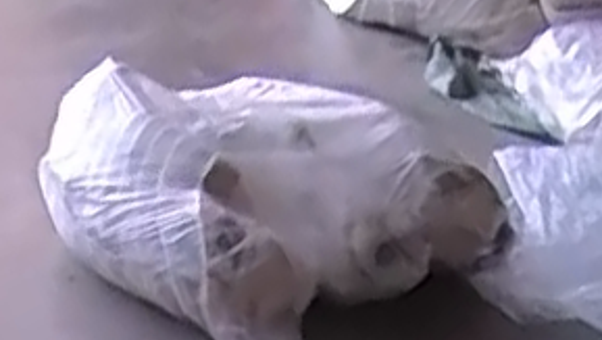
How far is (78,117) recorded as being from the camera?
4.776 feet

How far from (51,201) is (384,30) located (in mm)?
1210

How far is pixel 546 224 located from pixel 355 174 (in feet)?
0.790

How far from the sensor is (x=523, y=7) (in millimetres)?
2370

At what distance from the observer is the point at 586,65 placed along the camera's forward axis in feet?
6.732

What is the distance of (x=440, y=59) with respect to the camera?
224.0 cm

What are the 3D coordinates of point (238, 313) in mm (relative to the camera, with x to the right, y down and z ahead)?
(-66, 152, 1344)

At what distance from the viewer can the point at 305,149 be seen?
4.849ft

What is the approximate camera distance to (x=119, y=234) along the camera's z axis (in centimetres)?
136.2

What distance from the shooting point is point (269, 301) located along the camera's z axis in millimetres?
1338

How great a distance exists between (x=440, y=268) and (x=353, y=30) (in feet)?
3.377

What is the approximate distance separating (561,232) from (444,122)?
1.270 ft

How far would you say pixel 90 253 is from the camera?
1376mm

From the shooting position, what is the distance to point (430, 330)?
5.058 feet

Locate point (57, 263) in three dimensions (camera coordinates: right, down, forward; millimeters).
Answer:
(-287, 110, 1485)

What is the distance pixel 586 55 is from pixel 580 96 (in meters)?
0.073

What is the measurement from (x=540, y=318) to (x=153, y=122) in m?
0.531

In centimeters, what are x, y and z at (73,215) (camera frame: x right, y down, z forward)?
(-25.0, 5.0, 139.2)
